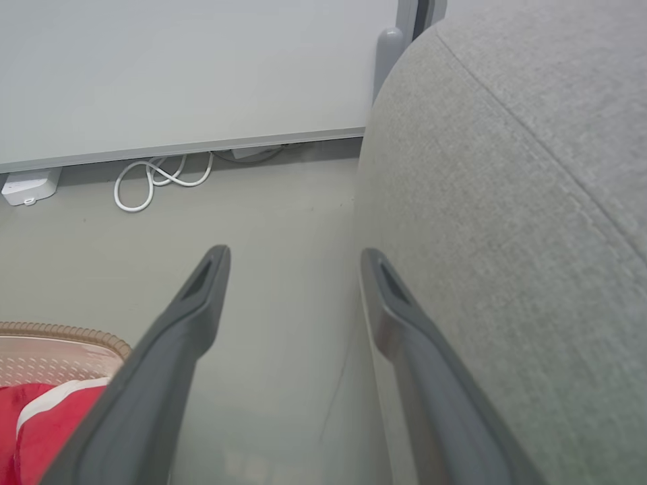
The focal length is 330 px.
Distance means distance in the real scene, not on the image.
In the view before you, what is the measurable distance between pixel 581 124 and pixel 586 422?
9.8 centimetres

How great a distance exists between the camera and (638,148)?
105 millimetres

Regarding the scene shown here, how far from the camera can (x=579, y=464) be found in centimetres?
8.4

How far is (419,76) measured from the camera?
0.693ft

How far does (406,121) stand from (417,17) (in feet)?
1.32

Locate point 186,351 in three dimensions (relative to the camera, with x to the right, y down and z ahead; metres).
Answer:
(-0.031, 0.025, 0.073)

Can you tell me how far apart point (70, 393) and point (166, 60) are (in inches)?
18.50

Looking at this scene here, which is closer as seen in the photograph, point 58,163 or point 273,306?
point 273,306

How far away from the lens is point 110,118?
538 millimetres

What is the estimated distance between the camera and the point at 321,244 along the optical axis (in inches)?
21.10

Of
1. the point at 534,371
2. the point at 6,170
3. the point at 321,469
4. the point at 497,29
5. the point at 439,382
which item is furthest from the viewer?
the point at 6,170

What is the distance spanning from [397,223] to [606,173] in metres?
0.10

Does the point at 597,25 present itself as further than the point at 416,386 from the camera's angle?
Yes

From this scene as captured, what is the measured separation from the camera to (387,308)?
0.08m

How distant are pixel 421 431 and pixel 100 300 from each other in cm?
54.0

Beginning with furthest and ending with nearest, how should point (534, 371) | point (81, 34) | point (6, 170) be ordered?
1. point (6, 170)
2. point (81, 34)
3. point (534, 371)

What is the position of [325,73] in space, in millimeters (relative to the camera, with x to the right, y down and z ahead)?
(2, -277, 534)

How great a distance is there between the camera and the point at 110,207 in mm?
602

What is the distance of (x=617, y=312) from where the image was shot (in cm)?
8.8

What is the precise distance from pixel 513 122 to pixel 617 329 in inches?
3.51

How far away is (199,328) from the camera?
79mm

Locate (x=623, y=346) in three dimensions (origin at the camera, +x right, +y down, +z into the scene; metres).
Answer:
(0.074, 0.026, 0.084)

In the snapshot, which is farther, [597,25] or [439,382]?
[597,25]
